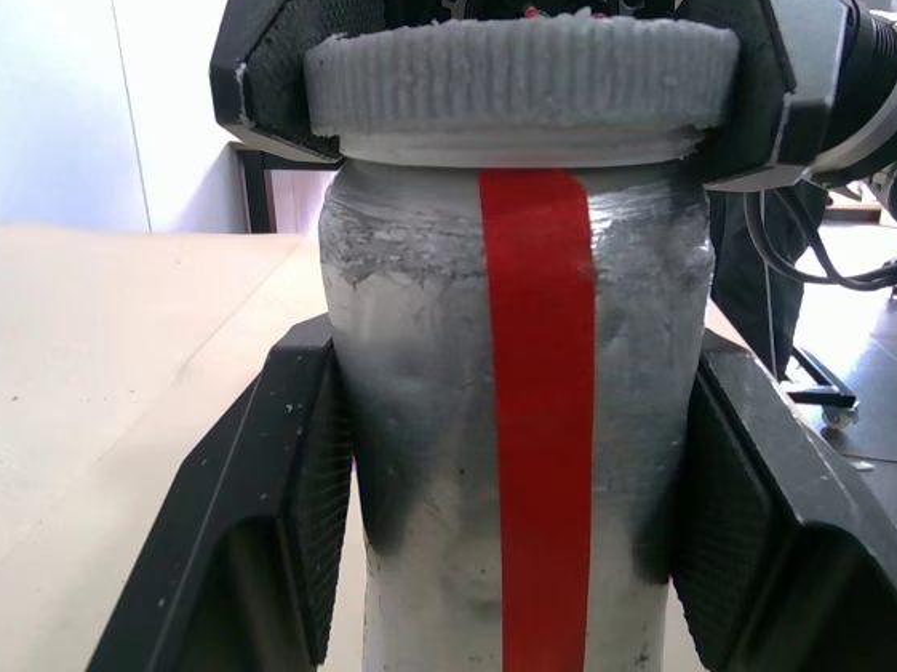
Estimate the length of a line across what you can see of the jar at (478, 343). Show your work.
Real span ≈ 4.1 cm
Opposite edges: (334, 343), (699, 343)
Span in pixels = 699 - 334 = 365 px
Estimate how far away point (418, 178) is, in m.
0.064
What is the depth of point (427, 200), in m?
0.063
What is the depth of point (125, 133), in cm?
95.6
